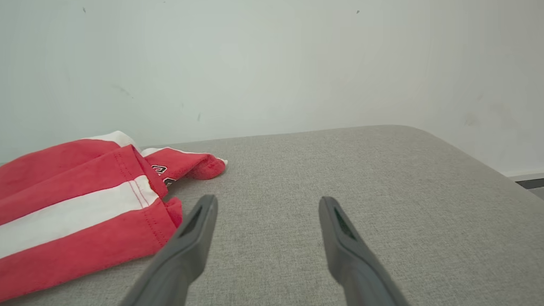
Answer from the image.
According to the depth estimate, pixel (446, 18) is 22.8 in from the camera.
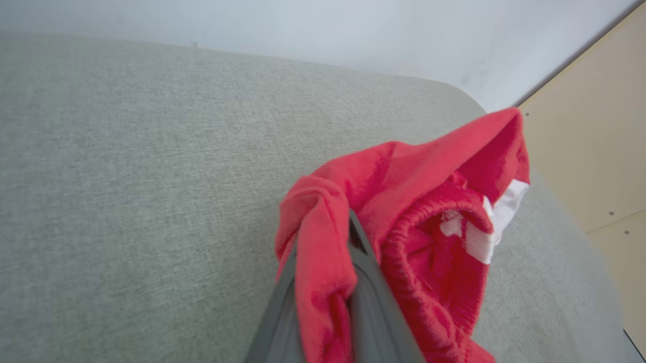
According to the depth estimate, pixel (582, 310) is 11.1 in from the camera.
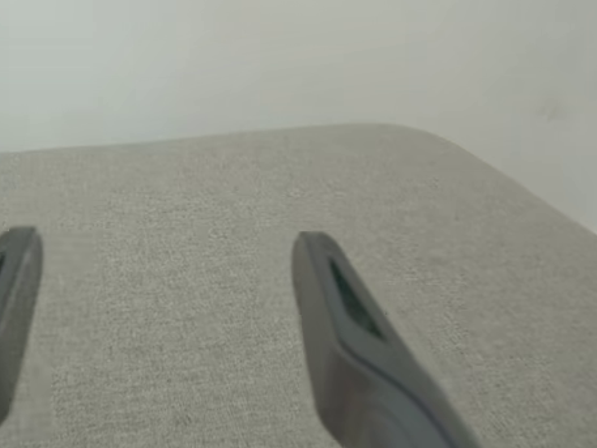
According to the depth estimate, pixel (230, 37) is 25.0 in from the camera.
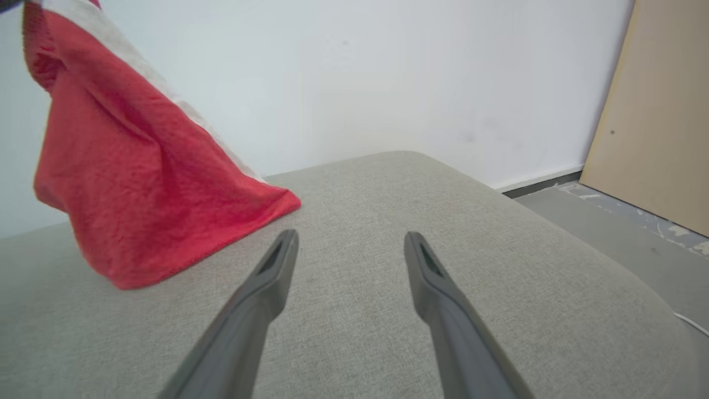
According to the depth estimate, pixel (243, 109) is 22.4 in from the camera.
